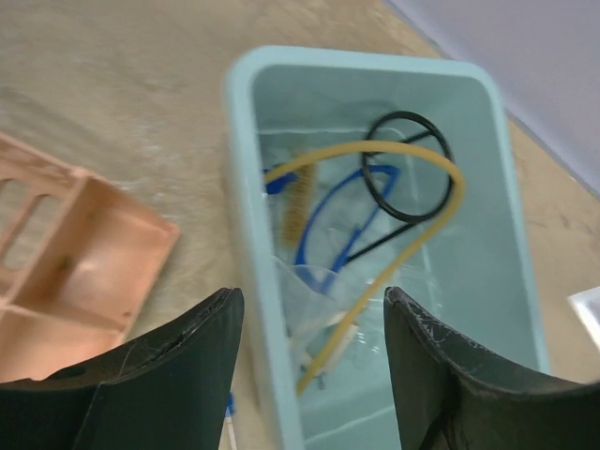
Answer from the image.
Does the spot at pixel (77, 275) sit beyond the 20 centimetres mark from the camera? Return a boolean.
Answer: true
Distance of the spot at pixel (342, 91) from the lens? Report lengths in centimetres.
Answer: approximately 28.3 centimetres
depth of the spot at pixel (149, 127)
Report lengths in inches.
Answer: approximately 13.6 inches
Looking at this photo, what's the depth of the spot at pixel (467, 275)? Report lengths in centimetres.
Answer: approximately 34.0 centimetres
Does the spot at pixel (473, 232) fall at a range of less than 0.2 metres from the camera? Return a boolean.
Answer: false
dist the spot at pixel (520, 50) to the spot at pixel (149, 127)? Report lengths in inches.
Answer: approximately 16.3 inches
